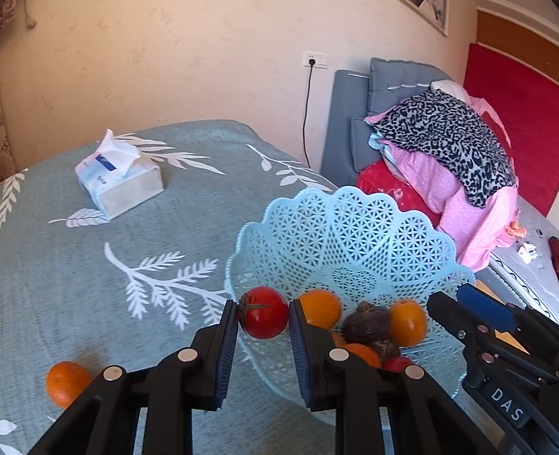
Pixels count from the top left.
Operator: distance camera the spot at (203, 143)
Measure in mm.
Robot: 435 millimetres
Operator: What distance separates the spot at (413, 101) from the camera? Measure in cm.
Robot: 124.1 centimetres
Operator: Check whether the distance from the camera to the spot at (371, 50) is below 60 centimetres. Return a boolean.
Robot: false
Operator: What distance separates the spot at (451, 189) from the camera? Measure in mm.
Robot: 957 millimetres
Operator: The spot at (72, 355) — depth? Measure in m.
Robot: 0.134 metres
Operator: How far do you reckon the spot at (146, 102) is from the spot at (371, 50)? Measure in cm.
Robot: 142.2 centimetres
